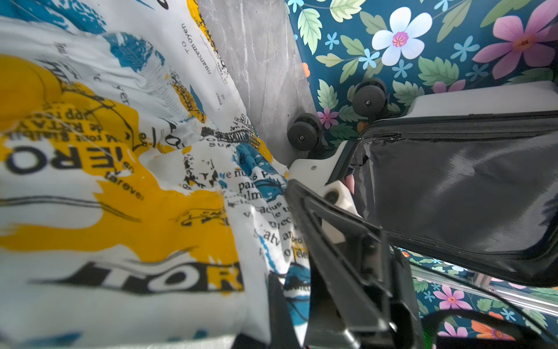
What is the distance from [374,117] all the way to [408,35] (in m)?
0.14

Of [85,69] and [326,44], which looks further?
[326,44]

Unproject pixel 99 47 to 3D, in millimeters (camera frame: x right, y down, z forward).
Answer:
(-126, -91, 146)

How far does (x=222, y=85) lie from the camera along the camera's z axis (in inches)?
9.22

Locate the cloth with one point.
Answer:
(121, 181)

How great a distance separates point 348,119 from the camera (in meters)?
0.52

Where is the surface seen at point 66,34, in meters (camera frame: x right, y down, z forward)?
(-0.138, -0.091, 0.133)

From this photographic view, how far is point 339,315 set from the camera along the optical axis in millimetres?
114

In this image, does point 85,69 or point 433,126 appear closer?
point 85,69

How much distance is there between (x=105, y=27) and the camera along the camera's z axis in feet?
0.49

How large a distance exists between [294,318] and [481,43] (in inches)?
19.43

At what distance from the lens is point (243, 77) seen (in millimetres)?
289

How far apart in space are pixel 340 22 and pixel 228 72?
0.942ft

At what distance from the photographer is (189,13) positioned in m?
0.21

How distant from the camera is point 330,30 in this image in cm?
39.9

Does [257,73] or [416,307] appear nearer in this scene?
[416,307]

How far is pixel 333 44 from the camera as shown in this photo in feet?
1.36

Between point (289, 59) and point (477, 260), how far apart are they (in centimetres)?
58.8
